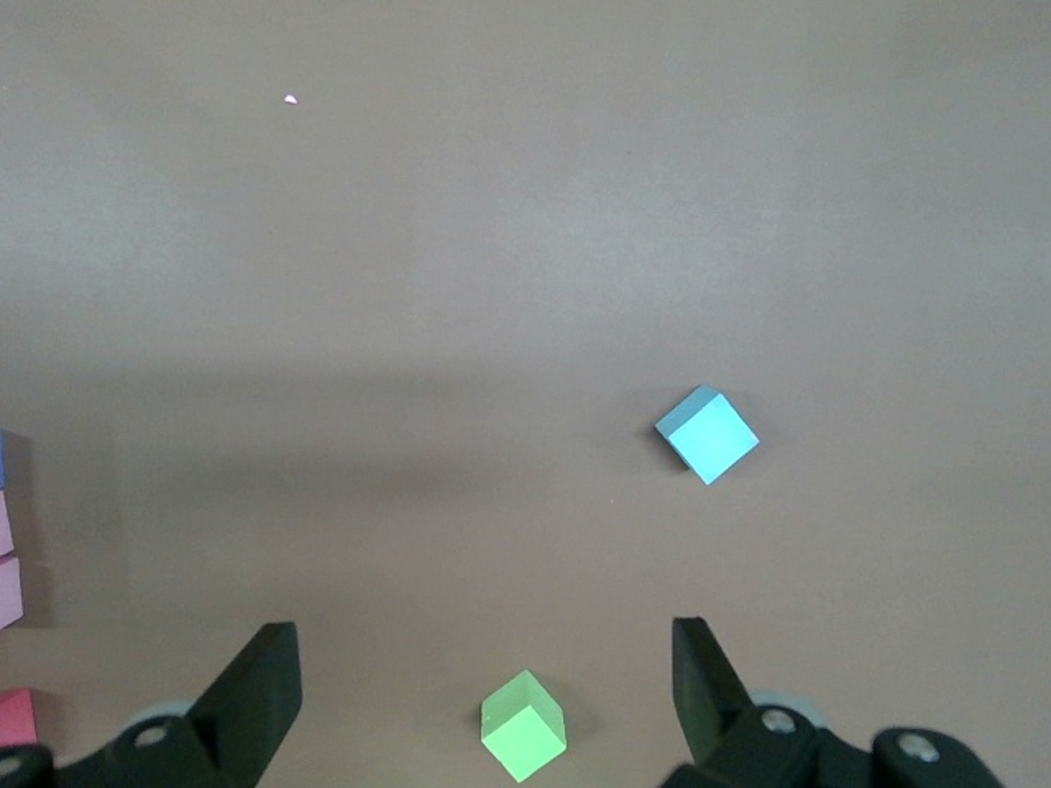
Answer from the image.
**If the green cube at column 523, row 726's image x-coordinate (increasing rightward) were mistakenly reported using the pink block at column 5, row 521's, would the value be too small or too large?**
too small

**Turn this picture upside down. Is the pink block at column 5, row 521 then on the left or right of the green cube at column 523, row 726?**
right

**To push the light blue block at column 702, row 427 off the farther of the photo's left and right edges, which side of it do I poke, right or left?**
right

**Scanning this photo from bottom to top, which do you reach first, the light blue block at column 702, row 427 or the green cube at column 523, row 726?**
the green cube

